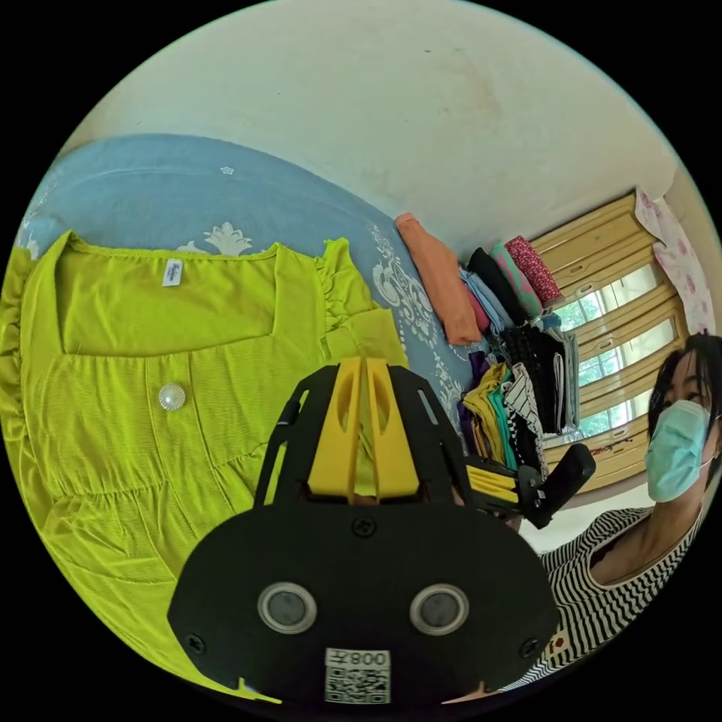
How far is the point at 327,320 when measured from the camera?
0.845 feet

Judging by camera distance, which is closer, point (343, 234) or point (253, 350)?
point (253, 350)

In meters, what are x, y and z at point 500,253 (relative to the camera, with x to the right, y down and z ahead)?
(0.611, -0.506, 0.732)

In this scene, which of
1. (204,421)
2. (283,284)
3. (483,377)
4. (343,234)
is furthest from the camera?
(483,377)

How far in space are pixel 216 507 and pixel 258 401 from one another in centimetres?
9.9

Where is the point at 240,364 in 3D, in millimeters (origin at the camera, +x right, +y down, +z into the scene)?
(-111, -3, 173)

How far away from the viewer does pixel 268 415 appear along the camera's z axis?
0.18 meters

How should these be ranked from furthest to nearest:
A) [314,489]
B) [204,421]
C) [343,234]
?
[343,234] → [204,421] → [314,489]

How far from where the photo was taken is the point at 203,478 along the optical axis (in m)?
0.12

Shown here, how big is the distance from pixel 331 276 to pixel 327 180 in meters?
0.40

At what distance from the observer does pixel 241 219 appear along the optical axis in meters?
0.22

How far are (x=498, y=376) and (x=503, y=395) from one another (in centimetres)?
13.0

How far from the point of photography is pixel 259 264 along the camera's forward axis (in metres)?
0.22

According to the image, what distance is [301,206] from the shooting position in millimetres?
313

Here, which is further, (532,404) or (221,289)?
(532,404)

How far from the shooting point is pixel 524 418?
0.38m

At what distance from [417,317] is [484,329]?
0.63 m

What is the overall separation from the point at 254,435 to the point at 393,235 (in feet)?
2.06

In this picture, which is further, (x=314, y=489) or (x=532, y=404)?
(x=532, y=404)

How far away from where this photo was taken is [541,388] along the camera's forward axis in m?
0.62

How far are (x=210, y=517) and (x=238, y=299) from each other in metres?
0.20

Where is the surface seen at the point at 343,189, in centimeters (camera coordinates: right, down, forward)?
(-5.3, -49.3, 45.8)

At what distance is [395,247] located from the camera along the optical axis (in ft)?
1.74
